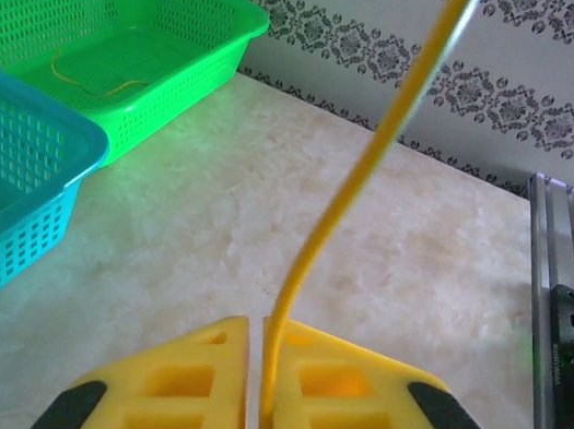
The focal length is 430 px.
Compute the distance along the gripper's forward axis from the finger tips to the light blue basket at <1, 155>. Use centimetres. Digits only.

27

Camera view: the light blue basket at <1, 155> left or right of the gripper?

left

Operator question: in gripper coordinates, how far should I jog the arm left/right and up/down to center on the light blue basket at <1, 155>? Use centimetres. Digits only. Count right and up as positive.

[-22, -7]

